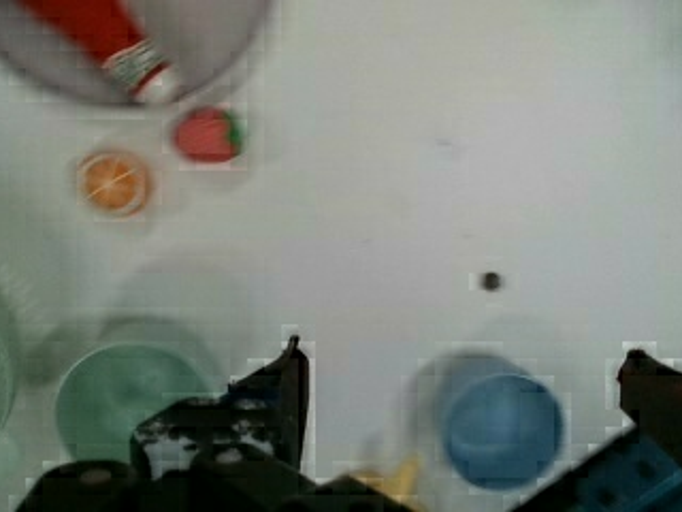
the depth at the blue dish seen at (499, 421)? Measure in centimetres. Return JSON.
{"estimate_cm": 53.5}

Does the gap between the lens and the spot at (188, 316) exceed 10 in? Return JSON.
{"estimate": true}

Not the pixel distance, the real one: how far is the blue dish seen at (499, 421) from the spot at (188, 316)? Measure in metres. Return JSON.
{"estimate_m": 0.269}

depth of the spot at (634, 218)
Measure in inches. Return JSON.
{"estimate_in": 21.5}

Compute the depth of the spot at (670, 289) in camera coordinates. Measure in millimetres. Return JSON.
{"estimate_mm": 535}

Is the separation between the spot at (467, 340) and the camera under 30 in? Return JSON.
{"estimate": true}

